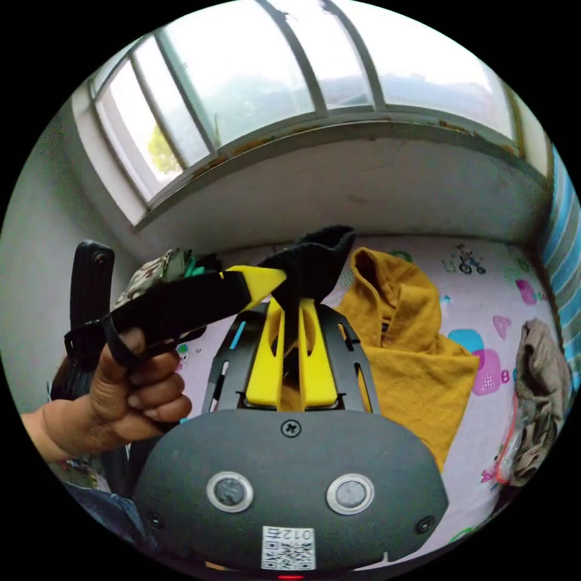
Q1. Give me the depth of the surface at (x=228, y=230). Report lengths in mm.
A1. ~639 millimetres.

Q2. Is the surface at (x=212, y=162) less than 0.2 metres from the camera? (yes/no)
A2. No.

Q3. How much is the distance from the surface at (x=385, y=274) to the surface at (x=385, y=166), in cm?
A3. ~29.1 centimetres.

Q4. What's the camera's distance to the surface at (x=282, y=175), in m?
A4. ~0.419 metres.

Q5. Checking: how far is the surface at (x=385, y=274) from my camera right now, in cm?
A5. ~33.8 centimetres.

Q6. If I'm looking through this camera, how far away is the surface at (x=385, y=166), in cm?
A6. ~32.1 centimetres.

